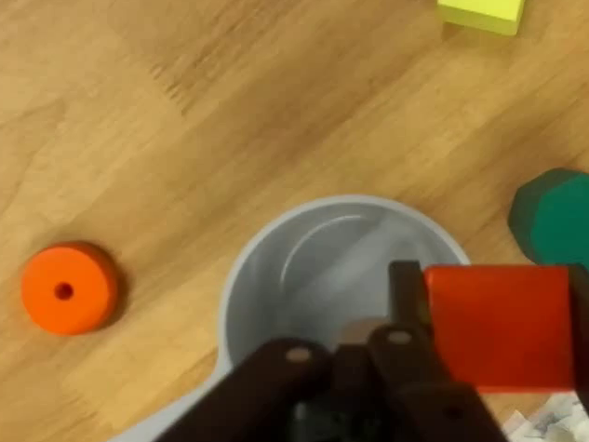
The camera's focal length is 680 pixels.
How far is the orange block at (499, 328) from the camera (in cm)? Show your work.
Actual span ≈ 2.9 cm
Edges: (498, 265), (501, 392)
Span in the image = √((501 - 498)² + (392 - 265)²) = 127 px
Depth = focal length × actual span / span in the image = 680 × 2.9 / 127 = 15.5 cm
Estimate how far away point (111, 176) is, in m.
0.27
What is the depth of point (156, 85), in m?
0.27
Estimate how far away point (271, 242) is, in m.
0.23
